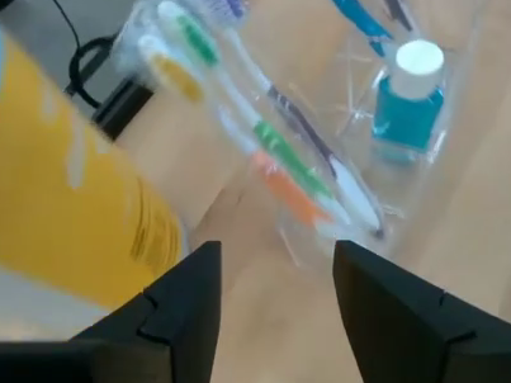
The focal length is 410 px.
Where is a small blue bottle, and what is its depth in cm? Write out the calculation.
Position in the image: (410, 91)
Opposite edges: (379, 83), (443, 103)
Span in the image = √((443 - 379)² + (103 - 83)²) = 67 px
True span ≈ 3.5 cm
Distance from the camera = focal length × true span / span in the image = 410 × 3.5 / 67 = 21.4 cm
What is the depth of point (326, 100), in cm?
31.6
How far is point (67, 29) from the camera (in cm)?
187.3
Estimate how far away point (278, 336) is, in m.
0.248
